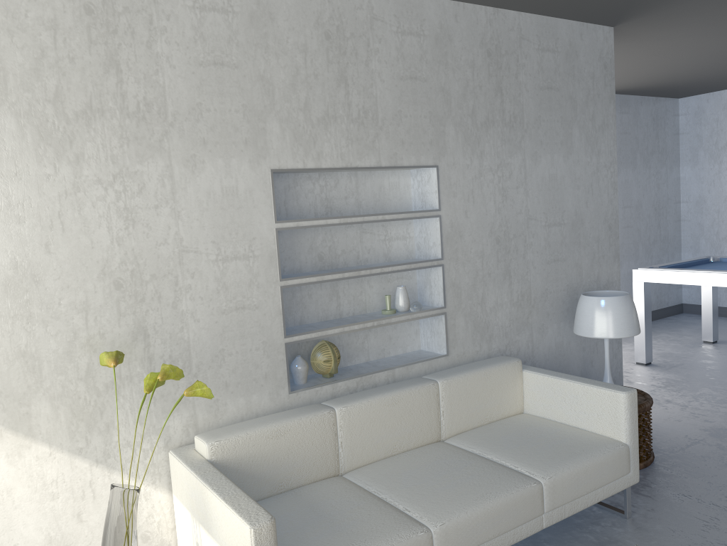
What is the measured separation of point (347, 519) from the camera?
7.37 ft

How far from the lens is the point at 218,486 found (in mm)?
2099

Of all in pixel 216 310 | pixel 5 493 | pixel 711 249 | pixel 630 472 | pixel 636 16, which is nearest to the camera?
pixel 5 493

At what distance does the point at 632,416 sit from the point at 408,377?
1041mm

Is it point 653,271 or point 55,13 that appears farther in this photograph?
point 653,271

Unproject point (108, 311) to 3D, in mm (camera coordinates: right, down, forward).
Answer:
(-954, 145, 2353)

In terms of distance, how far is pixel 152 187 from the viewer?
7.94 feet

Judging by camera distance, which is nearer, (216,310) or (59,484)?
(59,484)

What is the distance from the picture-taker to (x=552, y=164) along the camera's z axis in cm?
368

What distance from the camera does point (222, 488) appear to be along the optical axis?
2.09 metres

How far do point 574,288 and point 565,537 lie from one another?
5.17 ft

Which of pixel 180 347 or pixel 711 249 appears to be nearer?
pixel 180 347

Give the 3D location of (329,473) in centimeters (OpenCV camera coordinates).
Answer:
(-14, 84, 265)

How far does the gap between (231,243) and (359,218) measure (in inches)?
25.4

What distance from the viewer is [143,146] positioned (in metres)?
2.40

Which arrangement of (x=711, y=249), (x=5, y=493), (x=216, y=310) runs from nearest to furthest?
1. (x=5, y=493)
2. (x=216, y=310)
3. (x=711, y=249)

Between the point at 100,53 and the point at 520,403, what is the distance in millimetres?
2512

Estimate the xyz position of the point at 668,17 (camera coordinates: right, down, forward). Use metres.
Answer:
(1.84, -1.54, 3.79)

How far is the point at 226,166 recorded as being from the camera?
2.58m

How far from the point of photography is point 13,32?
84.4 inches

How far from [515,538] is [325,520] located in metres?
0.76

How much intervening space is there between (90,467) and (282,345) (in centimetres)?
88

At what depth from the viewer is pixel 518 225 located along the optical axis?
11.6ft
